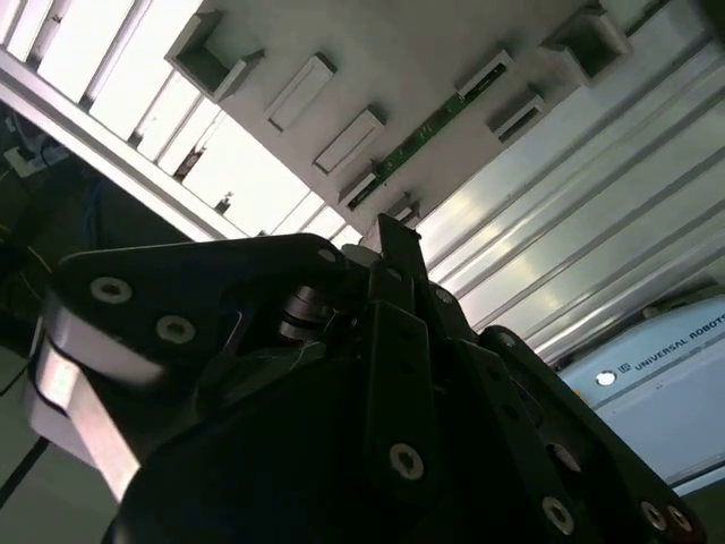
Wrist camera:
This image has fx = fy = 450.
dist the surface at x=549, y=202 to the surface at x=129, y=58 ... 32 cm
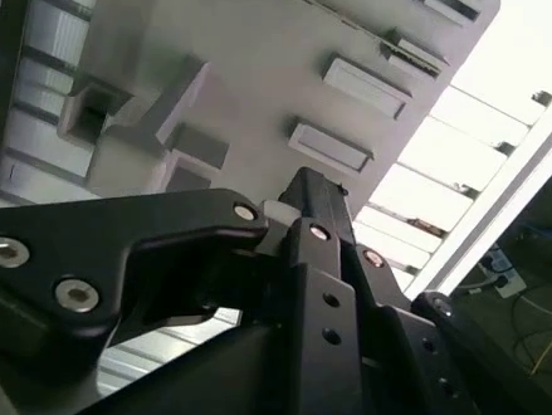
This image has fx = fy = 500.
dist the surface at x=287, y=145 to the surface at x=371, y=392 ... 27 cm
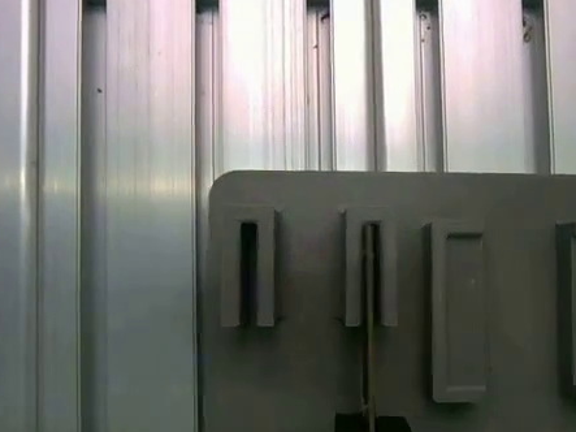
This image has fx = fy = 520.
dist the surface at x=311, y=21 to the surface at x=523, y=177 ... 9 cm
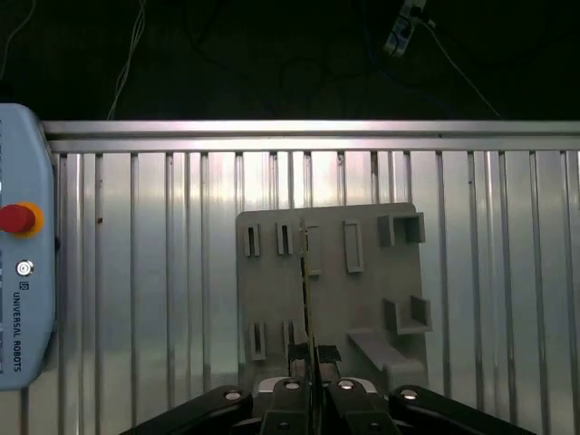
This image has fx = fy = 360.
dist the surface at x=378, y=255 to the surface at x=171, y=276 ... 24 cm
